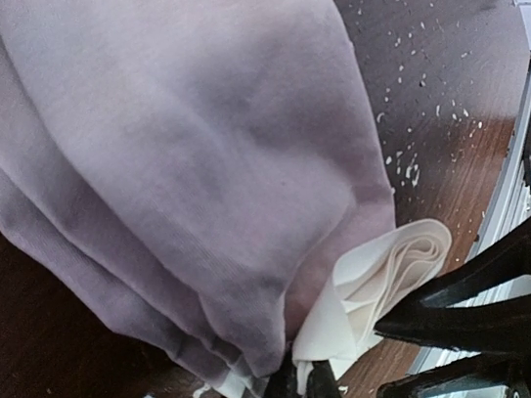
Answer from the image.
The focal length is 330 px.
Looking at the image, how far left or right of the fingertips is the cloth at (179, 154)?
2.5 centimeters to the left
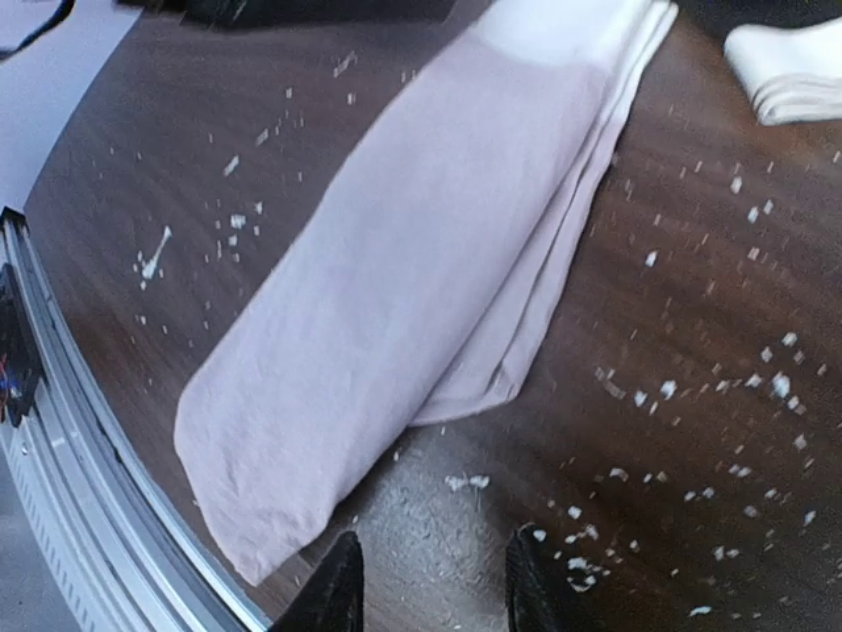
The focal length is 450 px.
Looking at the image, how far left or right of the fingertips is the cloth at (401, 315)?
1.0 centimeters to the left
